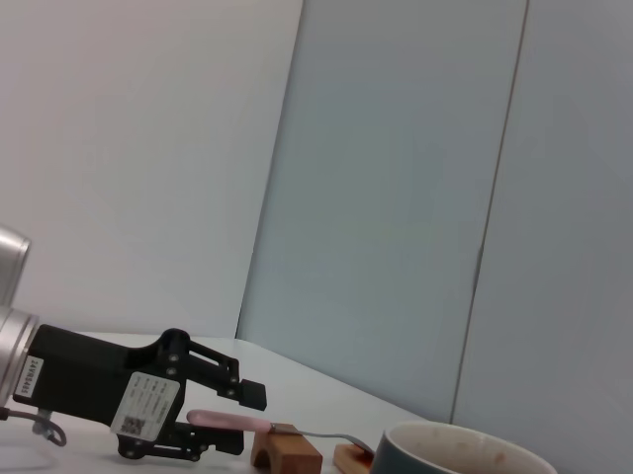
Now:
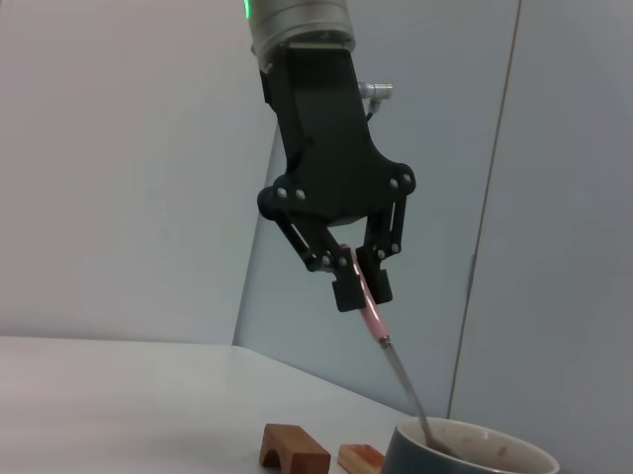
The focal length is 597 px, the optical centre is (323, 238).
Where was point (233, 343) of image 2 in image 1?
[236, 336]
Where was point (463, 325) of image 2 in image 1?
[468, 320]
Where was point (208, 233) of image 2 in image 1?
[210, 225]
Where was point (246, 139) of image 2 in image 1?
[249, 129]
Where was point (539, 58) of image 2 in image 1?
[549, 43]
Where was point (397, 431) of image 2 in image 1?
[384, 437]
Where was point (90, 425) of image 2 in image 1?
[78, 421]
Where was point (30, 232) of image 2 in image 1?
[27, 223]
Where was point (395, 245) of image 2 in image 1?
moved
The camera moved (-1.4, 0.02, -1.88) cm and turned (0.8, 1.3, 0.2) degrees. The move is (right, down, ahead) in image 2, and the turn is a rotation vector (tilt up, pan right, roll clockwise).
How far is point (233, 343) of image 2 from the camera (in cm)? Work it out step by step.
In image 1: (236, 336)
Lens distortion: small
With the camera's turn undone = (236, 336) rotated by (-0.8, -1.3, -0.2) degrees = (222, 345)
Disparity in x = 222 - 233 = -11 px
Pixels from centre = 222 - 323 = -101 px
Depth = (focal length * move right - pixels from centre * move ahead) / disparity = (597 * (-1.4) - (-101) * (-1.88)) / (-11) = (-835.8 - 189.88) / (-11) = -1025.68 / (-11) = 93.2 cm
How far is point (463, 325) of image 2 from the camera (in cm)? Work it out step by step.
In image 1: (468, 320)
Lens distortion: small
With the camera's turn undone = (468, 320) rotated by (-0.8, -1.3, -0.2) degrees = (454, 328)
Disparity in x = 454 - 463 = -9 px, too small to triangulate
Depth by eye ≈ 67.9 cm
